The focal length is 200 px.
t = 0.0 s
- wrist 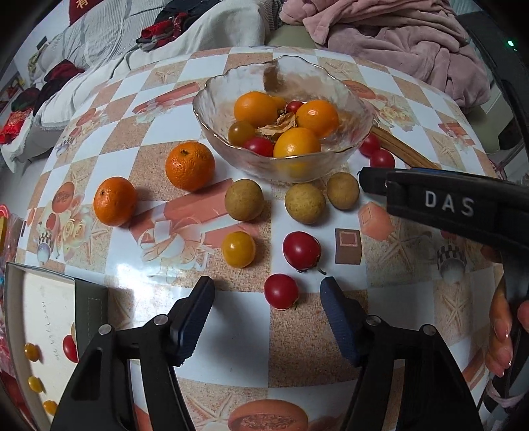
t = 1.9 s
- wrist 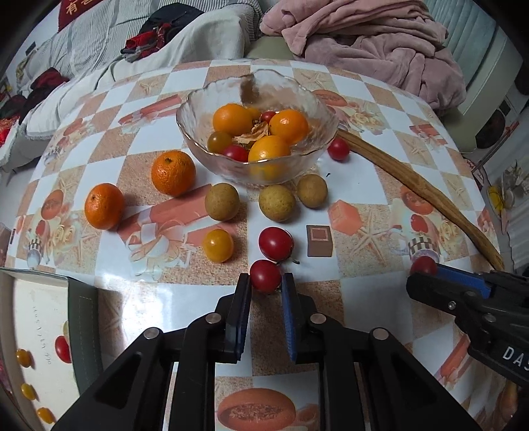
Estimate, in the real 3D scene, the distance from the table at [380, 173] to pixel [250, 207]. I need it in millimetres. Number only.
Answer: 142
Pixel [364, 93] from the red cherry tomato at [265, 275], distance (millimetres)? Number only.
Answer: 319
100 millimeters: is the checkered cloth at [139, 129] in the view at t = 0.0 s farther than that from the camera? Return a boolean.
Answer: True
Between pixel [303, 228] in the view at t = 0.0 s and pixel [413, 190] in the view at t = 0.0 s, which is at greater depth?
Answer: pixel [303, 228] in the view at t = 0.0 s
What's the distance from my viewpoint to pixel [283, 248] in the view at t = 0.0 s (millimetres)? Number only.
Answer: 121
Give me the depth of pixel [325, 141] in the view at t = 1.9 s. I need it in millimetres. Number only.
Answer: 138
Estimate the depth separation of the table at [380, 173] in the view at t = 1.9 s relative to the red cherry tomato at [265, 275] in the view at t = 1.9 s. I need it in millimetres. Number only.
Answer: 69
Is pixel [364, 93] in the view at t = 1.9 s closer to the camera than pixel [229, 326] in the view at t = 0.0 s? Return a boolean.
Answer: False
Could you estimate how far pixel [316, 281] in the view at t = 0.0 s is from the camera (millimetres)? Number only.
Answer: 125
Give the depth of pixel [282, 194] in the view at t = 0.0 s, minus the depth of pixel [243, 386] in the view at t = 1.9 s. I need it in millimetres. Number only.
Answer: 43
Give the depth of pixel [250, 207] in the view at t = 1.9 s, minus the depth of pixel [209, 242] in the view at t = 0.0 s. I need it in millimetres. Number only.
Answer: 24
